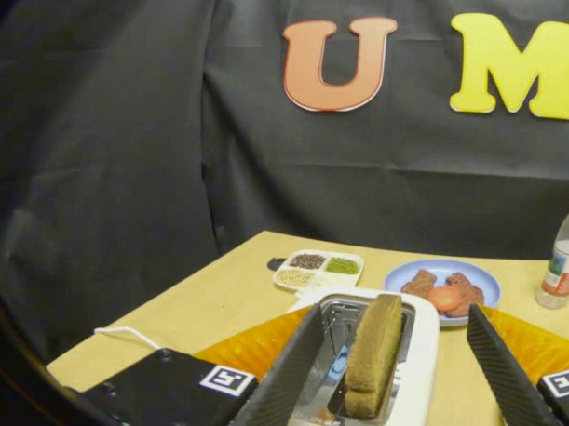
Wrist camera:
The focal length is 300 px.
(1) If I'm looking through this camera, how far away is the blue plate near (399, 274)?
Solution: About 53.5 cm
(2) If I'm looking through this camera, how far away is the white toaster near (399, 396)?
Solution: About 13.9 cm
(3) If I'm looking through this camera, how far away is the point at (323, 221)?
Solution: About 83.9 cm
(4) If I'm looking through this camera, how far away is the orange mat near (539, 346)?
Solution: About 7.2 cm
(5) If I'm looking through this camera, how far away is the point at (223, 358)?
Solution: About 10.2 cm
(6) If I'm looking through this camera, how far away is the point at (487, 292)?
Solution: About 42.9 cm
